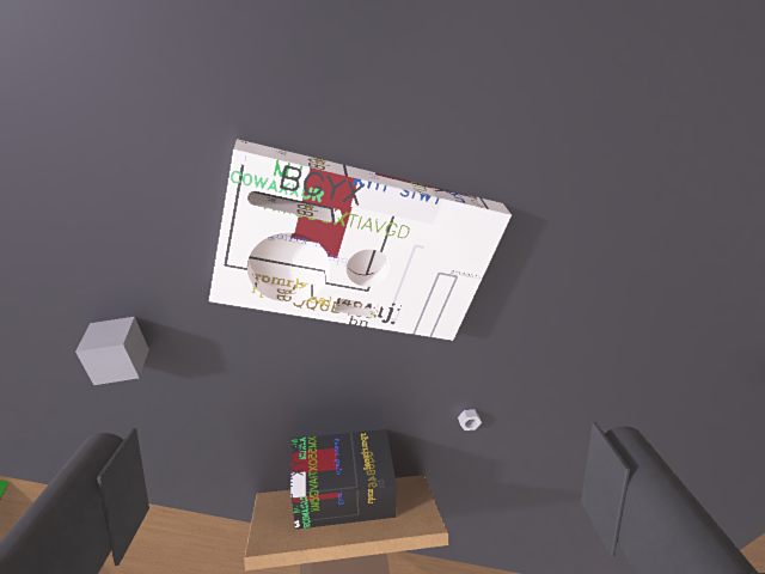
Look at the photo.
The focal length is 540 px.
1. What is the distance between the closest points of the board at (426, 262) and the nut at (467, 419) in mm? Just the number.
76
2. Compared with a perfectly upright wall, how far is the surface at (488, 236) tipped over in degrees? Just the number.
90
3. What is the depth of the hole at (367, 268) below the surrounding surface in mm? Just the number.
12
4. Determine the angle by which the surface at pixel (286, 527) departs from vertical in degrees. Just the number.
25
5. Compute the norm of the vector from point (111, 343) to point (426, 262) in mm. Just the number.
164
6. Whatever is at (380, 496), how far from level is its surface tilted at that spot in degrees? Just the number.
0
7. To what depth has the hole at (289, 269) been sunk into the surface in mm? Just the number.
12
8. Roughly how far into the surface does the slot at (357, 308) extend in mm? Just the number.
8
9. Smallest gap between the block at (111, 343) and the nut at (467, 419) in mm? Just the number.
202
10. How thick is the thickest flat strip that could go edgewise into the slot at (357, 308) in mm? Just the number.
9
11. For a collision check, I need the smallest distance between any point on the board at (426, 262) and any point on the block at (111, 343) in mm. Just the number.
46
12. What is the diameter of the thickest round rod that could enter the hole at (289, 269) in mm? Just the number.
41
